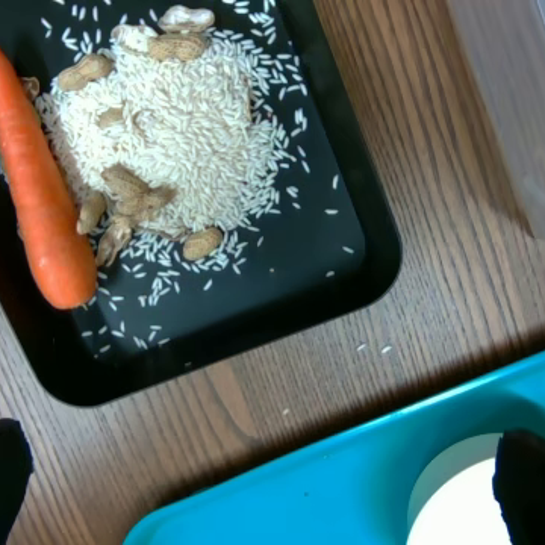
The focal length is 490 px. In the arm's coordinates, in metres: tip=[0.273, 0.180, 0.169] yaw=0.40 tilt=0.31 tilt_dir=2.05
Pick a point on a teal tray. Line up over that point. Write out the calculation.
Teal tray: pixel (324, 497)
Going straight down, the gripper lands at: (270, 287)
Offset right in the image ≈ 0.033 m
Offset up in the image ≈ -0.124 m
Image right, in the arm's axes = (cos(yaw), sin(yaw)) = (cos(0.40), sin(0.40)) = (0.921, 0.389)
Image up, in the arm's axes = (-sin(yaw), cos(yaw)) = (-0.389, 0.921)
Move = offset right × image right + offset up × image up = 0.033 × (0.921, 0.389) + (-0.124) × (-0.389, 0.921) = (0.079, -0.101) m
Goal = tip + move = (0.273, 0.180) + (0.079, -0.101) = (0.352, 0.079) m
Distance to move = √(0.079² + (-0.101)²) = 0.128 m
Lined up before moving (within 0.02 m)? 0.128 ≥ 0.02, so no
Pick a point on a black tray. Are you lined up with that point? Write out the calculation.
Black tray: pixel (270, 302)
Going straight down, the gripper lands at: (270, 287)
Offset right in the image ≈ 0.000 m
Offset up in the image ≈ -0.008 m
Image right, in the arm's axes = (cos(yaw), sin(yaw)) = (cos(0.40), sin(0.40)) = (0.921, 0.389)
Image up, in the arm's axes = (-sin(yaw), cos(yaw)) = (-0.389, 0.921)
Move = offset right × image right + offset up × image up = 0.000 × (0.921, 0.389) + (-0.008) × (-0.389, 0.921) = (0.003, -0.007) m
Goal = tip + move = (0.273, 0.180) + (0.003, -0.007) = (0.276, 0.173) m
Distance to move = √(0.003² + (-0.007)²) = 0.008 m
Lined up (within 0.02 m)? 0.008 < 0.02, so yes
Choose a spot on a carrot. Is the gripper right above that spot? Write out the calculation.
Carrot: pixel (58, 249)
Going straight down, the gripper lands at: (270, 287)
Offset right in the image ≈ -0.103 m
Offset up in the image ≈ 0.023 m
Image right, in the arm's axes = (cos(yaw), sin(yaw)) = (cos(0.40), sin(0.40)) = (0.921, 0.389)
Image up, in the arm's axes = (-sin(yaw), cos(yaw)) = (-0.389, 0.921)
Move = offset right × image right + offset up × image up = -0.103 × (0.921, 0.389) + 0.023 × (-0.389, 0.921) = (-0.104, -0.019) m
Goal = tip + move = (0.273, 0.180) + (-0.104, -0.019) = (0.169, 0.161) m
Distance to move = √((-0.104)² + (-0.019)²) = 0.106 m
Lined up (within 0.02 m)? 0.106 ≥ 0.02, so no
